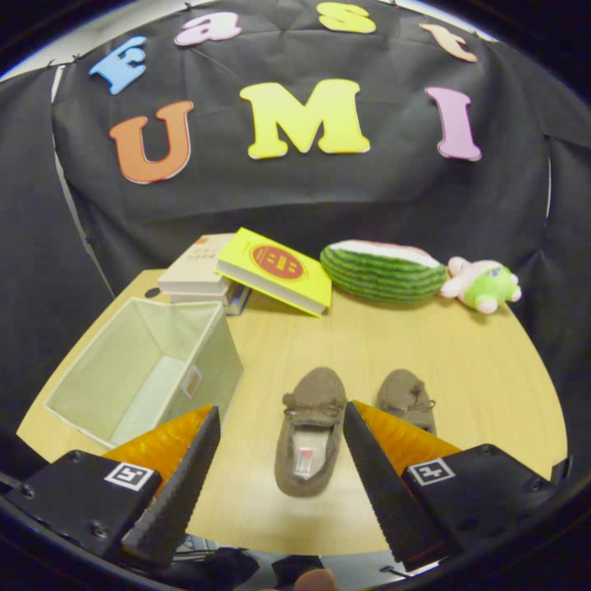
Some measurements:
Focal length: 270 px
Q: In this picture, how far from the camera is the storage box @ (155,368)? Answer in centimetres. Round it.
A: 47
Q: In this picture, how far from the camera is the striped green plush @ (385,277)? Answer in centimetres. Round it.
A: 52
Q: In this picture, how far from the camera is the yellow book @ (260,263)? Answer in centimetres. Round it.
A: 57
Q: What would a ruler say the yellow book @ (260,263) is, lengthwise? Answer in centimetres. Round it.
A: 26
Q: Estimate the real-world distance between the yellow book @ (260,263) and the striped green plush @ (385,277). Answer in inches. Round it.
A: 11
